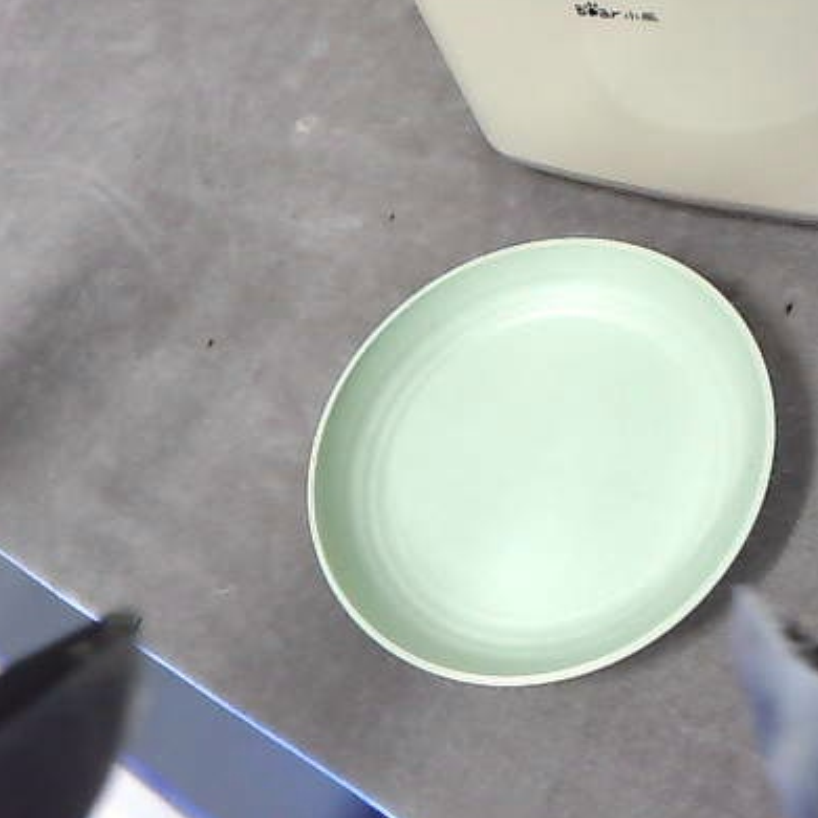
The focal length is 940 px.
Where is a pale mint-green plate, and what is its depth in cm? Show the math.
Location: (544, 443)
Edges: (369, 633), (713, 289)
Span in the image = √((713 - 369)² + (633 - 289)²) = 486 px
True span ≈ 19.8 cm
Depth = focal length · true span / span in the image = 940 · 19.8 / 486 = 38.3 cm
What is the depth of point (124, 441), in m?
0.513
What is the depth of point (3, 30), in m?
0.766
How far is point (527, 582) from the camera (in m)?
0.383
